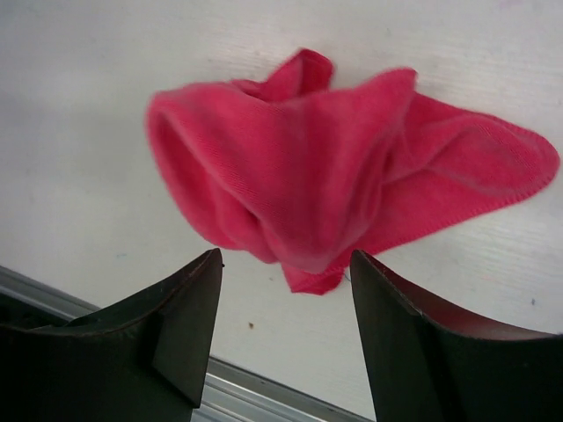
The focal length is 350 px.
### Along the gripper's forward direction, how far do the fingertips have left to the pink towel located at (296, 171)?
6.7 cm along the approach axis.

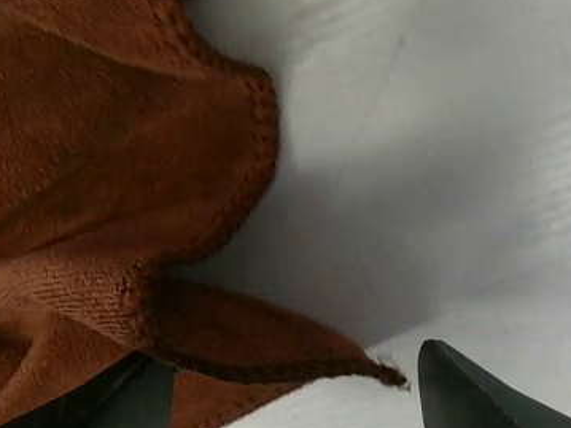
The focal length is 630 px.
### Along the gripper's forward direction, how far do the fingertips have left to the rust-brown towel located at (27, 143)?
3.7 cm along the approach axis.

